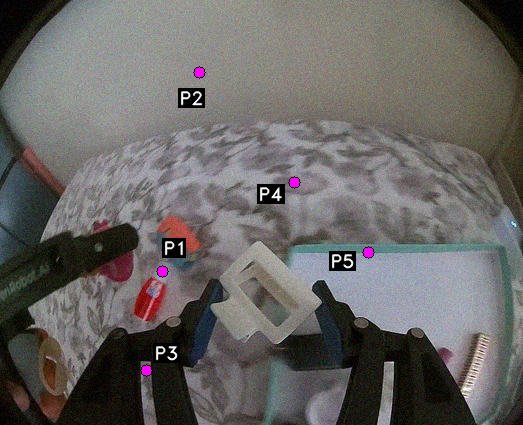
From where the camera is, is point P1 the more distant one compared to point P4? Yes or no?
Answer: no
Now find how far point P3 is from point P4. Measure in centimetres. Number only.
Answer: 29.6
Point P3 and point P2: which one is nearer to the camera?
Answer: point P3
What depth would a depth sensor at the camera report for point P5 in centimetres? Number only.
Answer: 16.7
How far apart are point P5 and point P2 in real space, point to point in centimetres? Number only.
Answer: 41.2
